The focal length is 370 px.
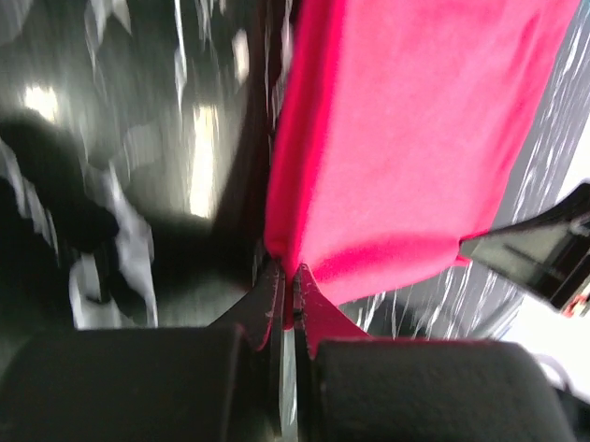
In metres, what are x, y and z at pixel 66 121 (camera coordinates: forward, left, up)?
(0.086, 0.054, 0.024)

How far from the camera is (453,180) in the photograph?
0.772ft

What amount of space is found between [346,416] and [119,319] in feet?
0.333

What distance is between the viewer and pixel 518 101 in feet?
0.840

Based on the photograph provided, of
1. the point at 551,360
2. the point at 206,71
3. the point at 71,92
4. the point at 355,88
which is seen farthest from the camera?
the point at 551,360

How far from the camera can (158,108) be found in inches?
3.94

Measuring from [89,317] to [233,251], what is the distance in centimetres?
5.1

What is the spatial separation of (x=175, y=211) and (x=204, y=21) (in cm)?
5.6

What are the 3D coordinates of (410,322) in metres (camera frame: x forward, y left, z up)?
(0.302, -0.096, -0.085)

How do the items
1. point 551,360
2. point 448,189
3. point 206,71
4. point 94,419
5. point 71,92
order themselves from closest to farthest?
point 94,419
point 71,92
point 206,71
point 448,189
point 551,360

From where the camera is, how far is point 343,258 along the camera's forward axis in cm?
17.3

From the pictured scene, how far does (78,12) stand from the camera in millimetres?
81

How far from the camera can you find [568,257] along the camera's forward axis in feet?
0.912

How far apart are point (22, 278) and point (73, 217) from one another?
0.019 meters

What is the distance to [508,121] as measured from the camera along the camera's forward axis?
25.6 centimetres

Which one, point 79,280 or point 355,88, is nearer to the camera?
point 79,280

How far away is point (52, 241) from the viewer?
92 millimetres

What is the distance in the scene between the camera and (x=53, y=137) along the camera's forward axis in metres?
0.085

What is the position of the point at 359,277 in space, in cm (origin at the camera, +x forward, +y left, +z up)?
(19.2, -3.4, -3.0)

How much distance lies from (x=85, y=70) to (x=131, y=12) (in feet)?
0.060

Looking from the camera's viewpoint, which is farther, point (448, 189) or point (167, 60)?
point (448, 189)

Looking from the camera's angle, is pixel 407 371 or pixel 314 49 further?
pixel 314 49

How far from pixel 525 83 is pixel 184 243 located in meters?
0.263
